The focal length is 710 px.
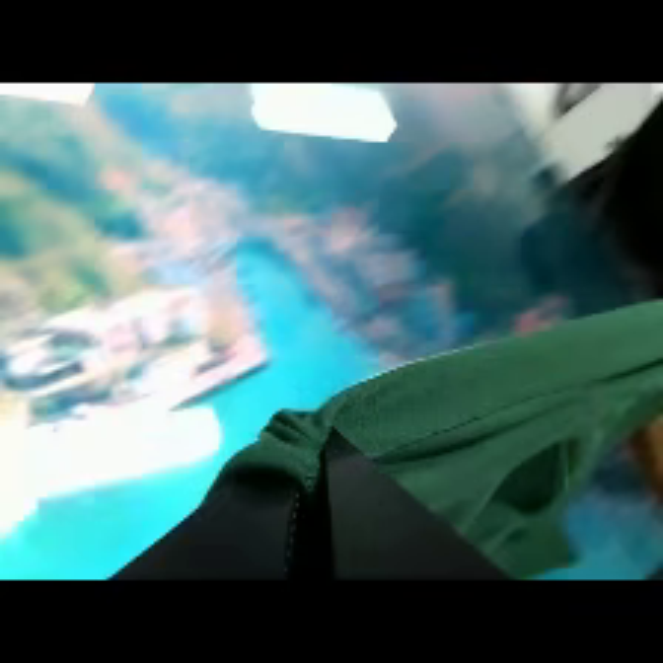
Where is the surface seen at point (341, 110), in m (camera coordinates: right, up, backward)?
(0.037, 0.259, -0.795)

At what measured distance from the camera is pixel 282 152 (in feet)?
2.33

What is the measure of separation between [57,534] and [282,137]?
0.45m

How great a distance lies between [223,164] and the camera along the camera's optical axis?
25.82 inches

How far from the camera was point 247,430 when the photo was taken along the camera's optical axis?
555 millimetres

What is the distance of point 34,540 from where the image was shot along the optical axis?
1.427 ft

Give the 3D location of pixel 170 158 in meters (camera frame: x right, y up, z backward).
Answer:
(-0.121, 0.161, -0.622)

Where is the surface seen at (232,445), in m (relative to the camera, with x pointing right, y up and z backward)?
(-0.058, -0.078, -0.542)

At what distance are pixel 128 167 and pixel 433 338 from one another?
0.34m

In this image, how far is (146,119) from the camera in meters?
0.62

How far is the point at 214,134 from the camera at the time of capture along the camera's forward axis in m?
0.67

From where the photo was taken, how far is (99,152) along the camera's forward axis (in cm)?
58.1

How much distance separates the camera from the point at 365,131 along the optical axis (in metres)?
0.80

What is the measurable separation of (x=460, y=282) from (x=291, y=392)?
287mm

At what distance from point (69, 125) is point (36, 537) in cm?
32.6

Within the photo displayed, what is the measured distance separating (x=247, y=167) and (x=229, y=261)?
0.11 metres

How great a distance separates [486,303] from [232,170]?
32.7 centimetres

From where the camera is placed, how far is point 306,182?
0.71 meters
